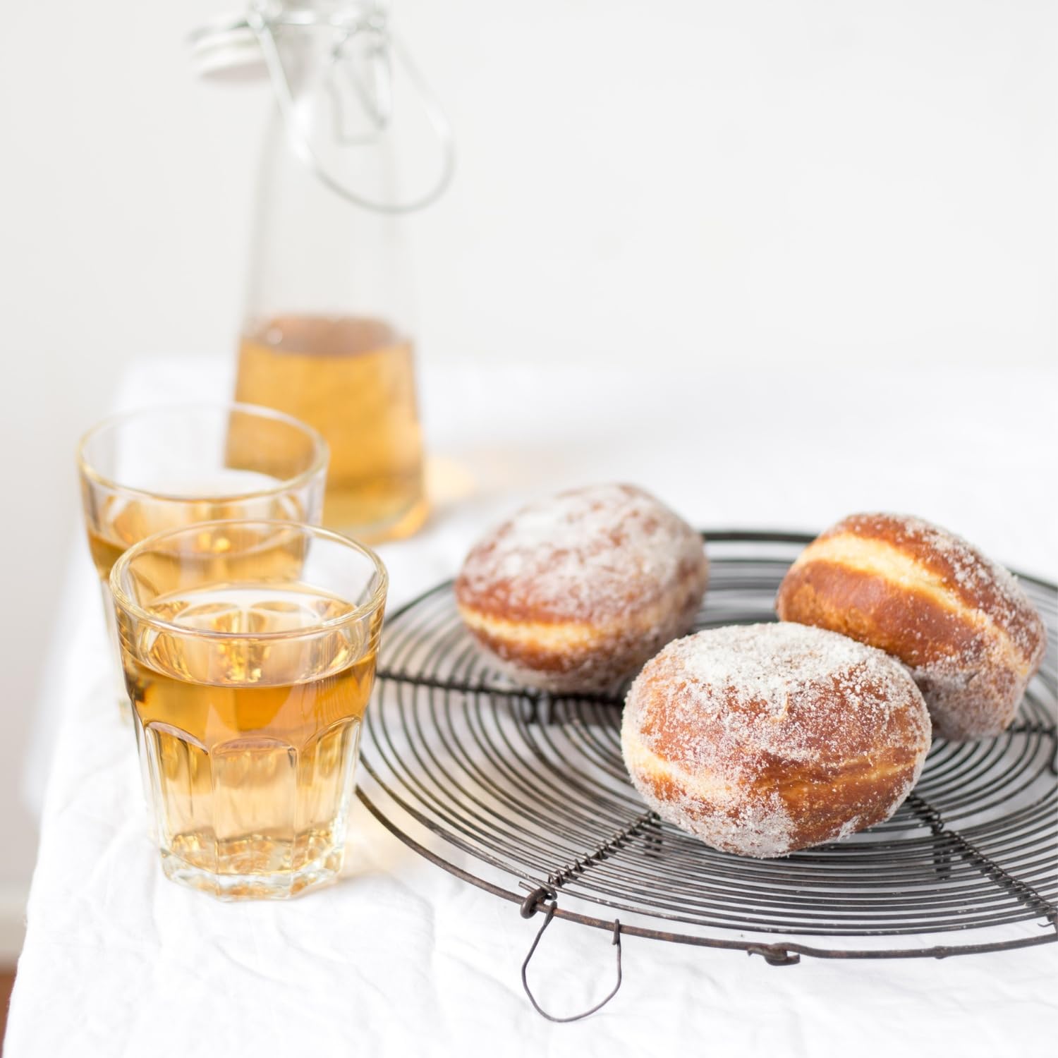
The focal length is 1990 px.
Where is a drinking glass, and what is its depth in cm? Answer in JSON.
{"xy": [250, 695], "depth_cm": 53.1}
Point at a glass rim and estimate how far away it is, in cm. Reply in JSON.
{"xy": [268, 523], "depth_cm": 58.0}
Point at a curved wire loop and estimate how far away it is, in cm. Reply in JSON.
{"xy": [537, 941], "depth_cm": 51.6}
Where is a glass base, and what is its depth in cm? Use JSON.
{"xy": [255, 882], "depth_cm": 54.5}
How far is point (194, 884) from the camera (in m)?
0.549
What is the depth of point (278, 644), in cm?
53.0
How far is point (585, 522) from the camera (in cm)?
65.2
